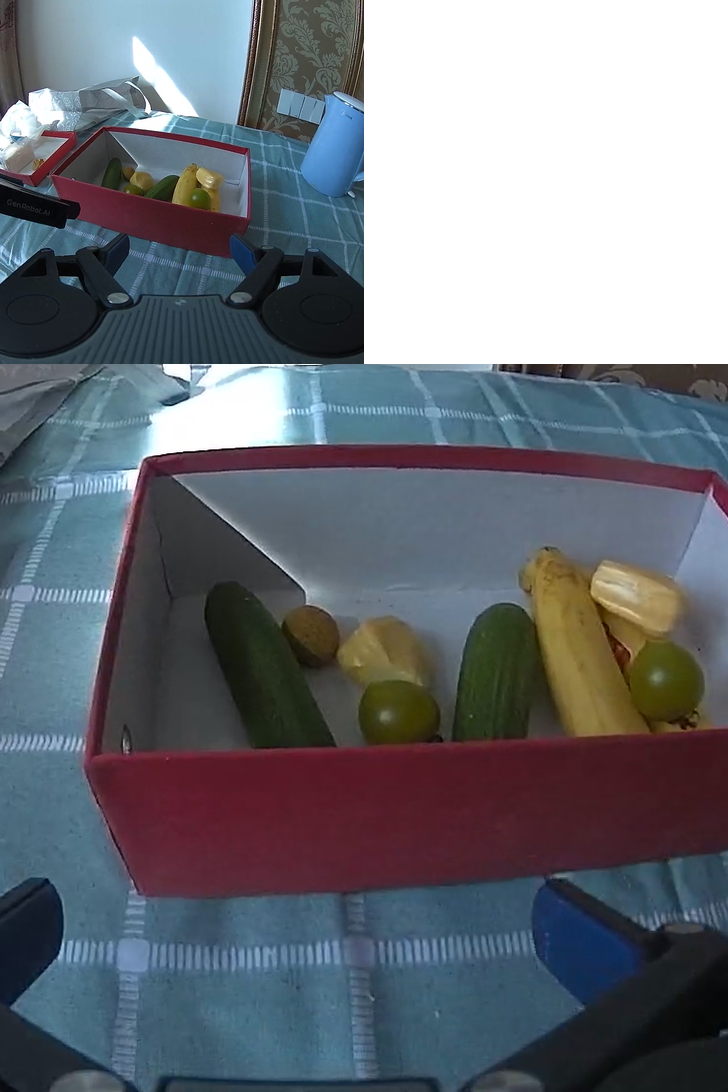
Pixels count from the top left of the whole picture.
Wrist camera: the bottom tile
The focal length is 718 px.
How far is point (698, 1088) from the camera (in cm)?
5.4
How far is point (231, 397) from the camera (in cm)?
54.1
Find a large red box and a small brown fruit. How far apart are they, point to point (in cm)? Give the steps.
Large red box: pixel (476, 818), depth ≈ 24.2 cm
Small brown fruit: pixel (313, 636), depth ≈ 34.1 cm
Offset across the image ≈ 9.1 cm
Depth offset = 34.1 − 24.2 = 9.9 cm
Distance = √(offset across the image² + depth offset²) = √(9.1² + 9.9²) = 13.4 cm
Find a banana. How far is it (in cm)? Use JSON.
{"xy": [581, 655], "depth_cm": 30.9}
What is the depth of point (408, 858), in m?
0.262
